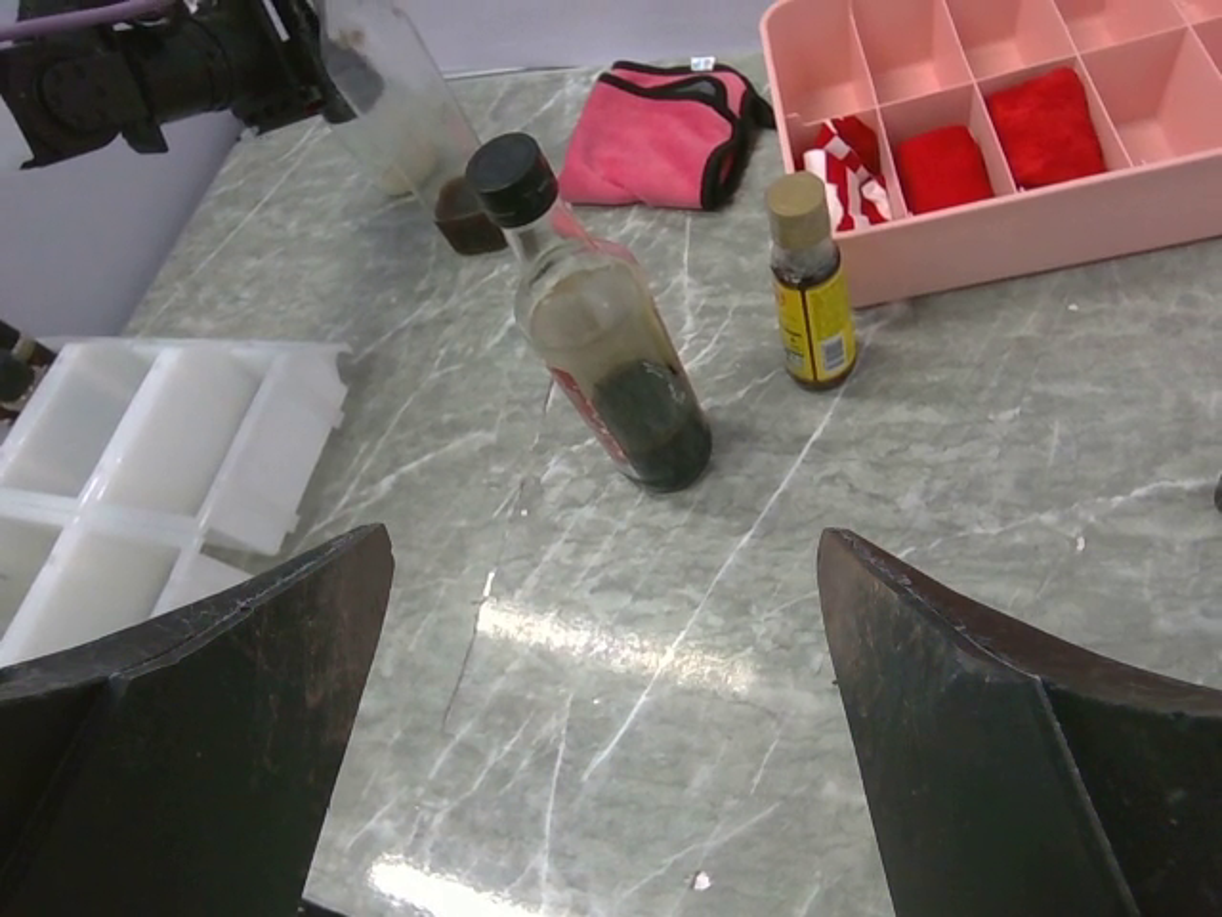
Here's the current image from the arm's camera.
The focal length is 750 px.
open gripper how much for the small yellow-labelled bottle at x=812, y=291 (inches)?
1.4 inches

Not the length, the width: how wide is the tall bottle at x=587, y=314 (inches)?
2.4 inches

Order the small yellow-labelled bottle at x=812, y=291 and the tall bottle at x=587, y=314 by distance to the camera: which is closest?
the tall bottle

